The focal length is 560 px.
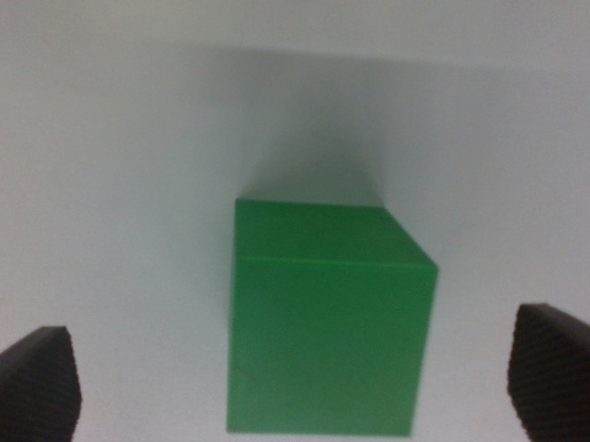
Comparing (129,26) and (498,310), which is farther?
(498,310)

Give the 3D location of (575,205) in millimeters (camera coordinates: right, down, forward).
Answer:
(91, -5, 184)

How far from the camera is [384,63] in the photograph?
0.542ft

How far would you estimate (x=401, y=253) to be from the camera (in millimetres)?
148

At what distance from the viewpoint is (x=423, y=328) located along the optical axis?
0.492 feet

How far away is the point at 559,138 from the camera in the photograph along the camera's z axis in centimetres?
17.7

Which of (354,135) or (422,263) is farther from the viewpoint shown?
(354,135)

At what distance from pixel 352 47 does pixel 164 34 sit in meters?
0.054

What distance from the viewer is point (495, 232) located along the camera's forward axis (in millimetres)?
185

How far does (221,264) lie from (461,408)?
10.4 cm

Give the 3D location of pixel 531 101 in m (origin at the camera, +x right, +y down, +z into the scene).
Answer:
(0.072, -0.036, 0.173)

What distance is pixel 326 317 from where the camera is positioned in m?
0.139

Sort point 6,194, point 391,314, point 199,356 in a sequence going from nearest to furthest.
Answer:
point 391,314, point 6,194, point 199,356

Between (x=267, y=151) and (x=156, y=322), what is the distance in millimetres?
69

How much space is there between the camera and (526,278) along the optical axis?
19.1cm

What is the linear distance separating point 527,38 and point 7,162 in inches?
6.23

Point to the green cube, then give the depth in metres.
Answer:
(326, 318), 0.139 metres

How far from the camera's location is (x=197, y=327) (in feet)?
0.613
